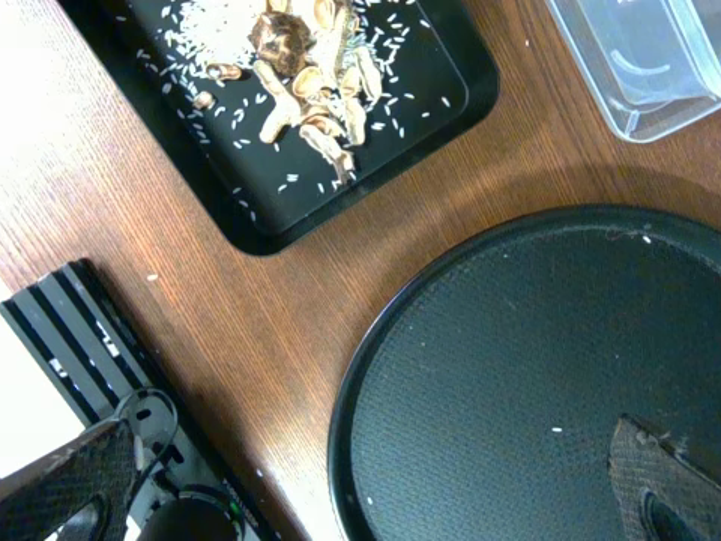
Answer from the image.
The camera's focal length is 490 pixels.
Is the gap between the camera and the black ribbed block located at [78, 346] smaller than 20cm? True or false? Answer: False.
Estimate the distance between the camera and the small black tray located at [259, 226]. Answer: Along the camera's viewing axis, the small black tray located at [259, 226] is 33.4cm out.
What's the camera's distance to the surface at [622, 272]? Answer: From where the picture was taken, the surface at [622, 272] is about 33.3cm away.
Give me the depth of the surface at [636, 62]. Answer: Along the camera's viewing axis, the surface at [636, 62] is 30.0cm out.
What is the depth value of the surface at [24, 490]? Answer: In this image, the depth of the surface at [24, 490] is roughly 6.8cm.
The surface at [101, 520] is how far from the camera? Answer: The surface at [101, 520] has a depth from the camera of 8.5cm.
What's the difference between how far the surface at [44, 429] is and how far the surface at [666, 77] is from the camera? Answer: Behind the surface at [666, 77], at a greater camera distance, sits the surface at [44, 429], by 96.7cm.
